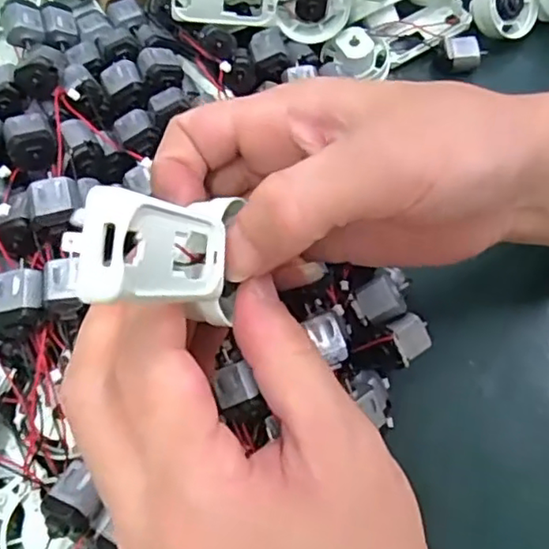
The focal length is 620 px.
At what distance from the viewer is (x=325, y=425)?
177 mm

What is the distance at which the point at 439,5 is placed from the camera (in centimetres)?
35.9

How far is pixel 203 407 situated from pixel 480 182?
101mm

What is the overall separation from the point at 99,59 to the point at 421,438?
0.25 metres

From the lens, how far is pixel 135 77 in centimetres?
29.5

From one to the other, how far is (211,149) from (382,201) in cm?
6.8

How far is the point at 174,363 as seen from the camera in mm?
163

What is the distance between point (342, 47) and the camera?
1.106ft

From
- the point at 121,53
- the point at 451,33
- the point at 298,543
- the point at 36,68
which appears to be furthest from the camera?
the point at 451,33

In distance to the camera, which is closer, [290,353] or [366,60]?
[290,353]

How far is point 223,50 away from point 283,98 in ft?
0.43

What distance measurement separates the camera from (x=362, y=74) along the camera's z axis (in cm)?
34.6

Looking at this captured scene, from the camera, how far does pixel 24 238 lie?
245 mm

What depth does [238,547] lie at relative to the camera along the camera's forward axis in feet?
0.49

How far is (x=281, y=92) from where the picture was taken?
7.78 inches

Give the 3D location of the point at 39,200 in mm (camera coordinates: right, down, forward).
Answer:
(-92, -30, 237)

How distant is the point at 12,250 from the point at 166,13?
6.18 inches

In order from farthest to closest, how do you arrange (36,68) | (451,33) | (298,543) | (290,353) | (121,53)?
(451,33) > (121,53) > (36,68) > (290,353) > (298,543)

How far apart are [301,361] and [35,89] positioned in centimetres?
18.1

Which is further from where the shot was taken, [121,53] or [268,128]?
[121,53]

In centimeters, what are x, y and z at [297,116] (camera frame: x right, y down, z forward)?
(0.7, -5.1, 19.4)

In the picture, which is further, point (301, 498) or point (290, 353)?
point (290, 353)

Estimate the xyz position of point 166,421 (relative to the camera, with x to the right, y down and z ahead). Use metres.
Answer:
(-0.027, 0.035, 0.156)
